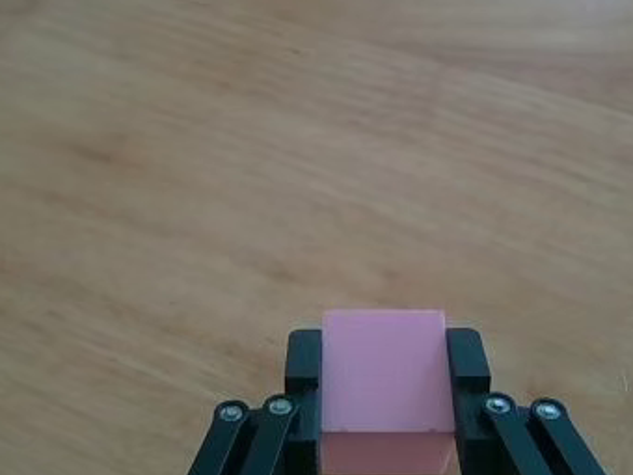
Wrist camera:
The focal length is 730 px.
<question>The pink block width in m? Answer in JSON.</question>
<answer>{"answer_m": 0.029}</answer>
